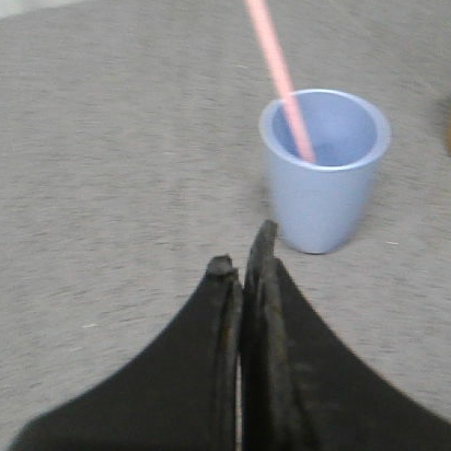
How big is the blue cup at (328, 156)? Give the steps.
True span ~ 11.2 cm
Edge pixels: (318, 90), (342, 243)
Apparent span = sqrt((342 - 318)**2 + (243 - 90)**2) = 155 px
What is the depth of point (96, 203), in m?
0.44
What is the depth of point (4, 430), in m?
0.32
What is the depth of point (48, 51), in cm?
58.6
